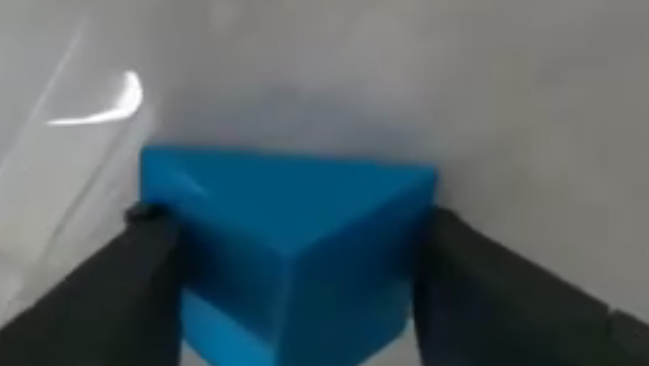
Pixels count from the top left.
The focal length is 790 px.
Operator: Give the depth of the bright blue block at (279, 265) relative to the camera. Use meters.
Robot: 0.093
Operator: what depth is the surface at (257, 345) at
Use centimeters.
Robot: 10.0
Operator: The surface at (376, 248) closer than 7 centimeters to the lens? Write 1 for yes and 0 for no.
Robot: 0
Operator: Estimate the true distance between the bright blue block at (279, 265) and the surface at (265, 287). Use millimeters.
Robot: 4
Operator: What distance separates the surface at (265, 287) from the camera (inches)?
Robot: 3.8
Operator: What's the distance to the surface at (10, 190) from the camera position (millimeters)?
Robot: 113
